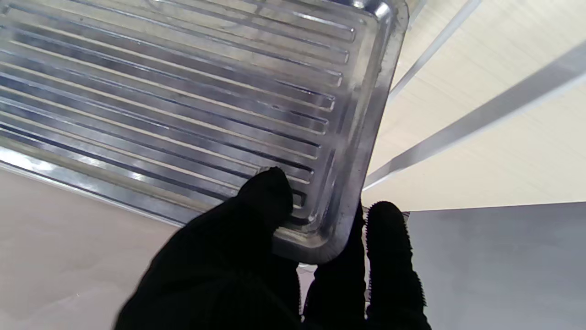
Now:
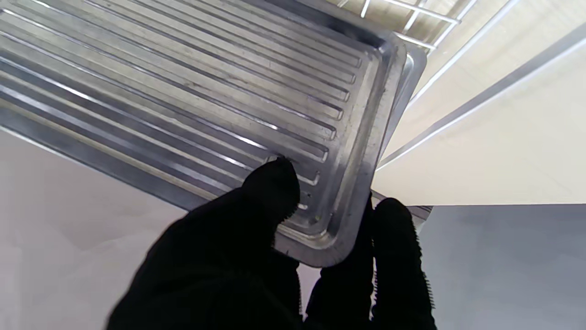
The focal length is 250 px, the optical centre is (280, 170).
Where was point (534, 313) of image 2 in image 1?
[524, 309]
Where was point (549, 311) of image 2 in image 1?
[538, 305]
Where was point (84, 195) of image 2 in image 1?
[15, 256]
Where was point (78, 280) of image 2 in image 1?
out of view
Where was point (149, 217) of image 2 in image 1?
[99, 269]
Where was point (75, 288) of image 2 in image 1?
out of view
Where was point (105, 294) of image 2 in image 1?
out of view
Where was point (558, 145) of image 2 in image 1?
[533, 150]
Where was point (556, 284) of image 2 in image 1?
[541, 276]
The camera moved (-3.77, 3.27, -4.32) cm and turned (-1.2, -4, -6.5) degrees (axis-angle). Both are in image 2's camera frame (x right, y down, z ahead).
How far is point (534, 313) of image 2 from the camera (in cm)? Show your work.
In image 1: (524, 309)
Lens distortion: too large to triangulate
Estimated depth ≈ 55.1 cm
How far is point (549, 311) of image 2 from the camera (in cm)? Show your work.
In image 1: (538, 305)
Lens distortion: too large to triangulate
Estimated depth ≈ 53.0 cm
